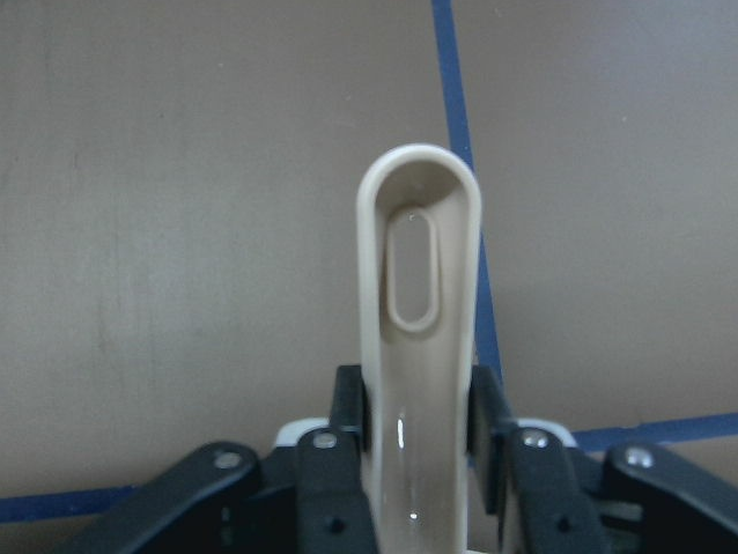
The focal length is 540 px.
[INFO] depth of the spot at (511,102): 26.6 centimeters
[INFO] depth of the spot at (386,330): 16.2 centimeters
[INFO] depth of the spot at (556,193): 25.6 centimeters
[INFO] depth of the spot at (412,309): 24.3 centimeters
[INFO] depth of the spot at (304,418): 23.1 centimeters
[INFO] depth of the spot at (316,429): 11.3 centimeters
